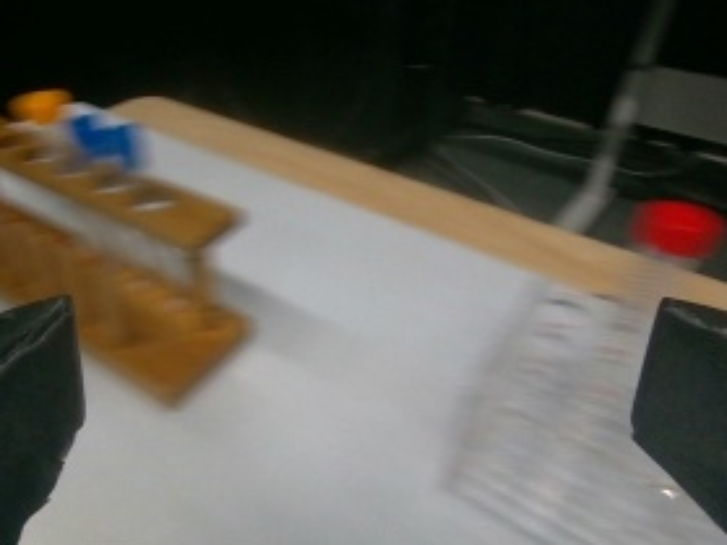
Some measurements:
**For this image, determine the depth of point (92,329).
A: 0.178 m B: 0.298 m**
B

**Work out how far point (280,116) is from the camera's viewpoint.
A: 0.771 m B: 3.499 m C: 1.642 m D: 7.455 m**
C

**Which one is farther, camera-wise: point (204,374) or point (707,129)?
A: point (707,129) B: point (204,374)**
A

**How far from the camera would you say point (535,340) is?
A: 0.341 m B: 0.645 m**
A

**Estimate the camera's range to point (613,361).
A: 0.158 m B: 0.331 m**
B

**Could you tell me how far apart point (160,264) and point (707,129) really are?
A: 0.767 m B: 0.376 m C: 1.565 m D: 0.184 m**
C

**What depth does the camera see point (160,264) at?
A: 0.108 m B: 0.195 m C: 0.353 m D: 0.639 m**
C

